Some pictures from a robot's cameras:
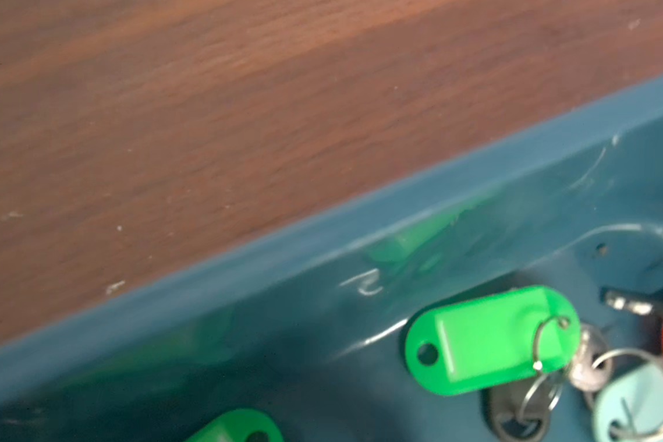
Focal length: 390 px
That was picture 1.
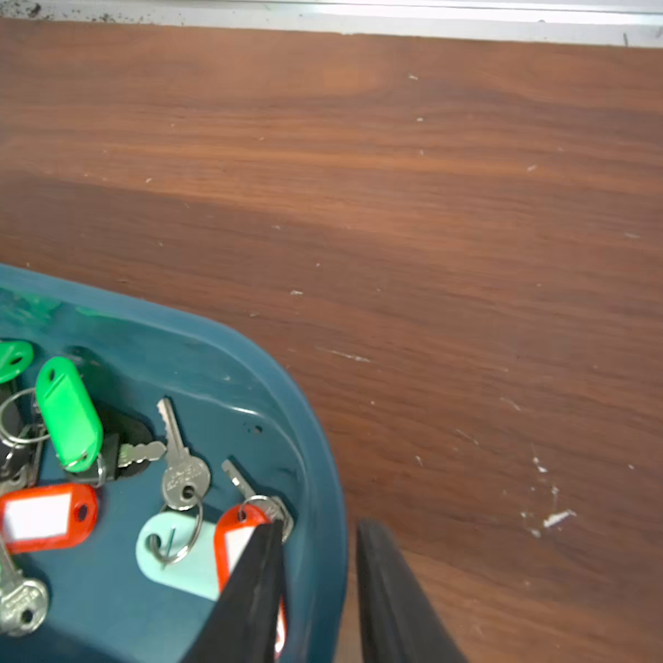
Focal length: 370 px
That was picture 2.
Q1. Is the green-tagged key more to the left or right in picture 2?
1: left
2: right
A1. 1

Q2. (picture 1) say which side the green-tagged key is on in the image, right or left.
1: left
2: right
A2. 2

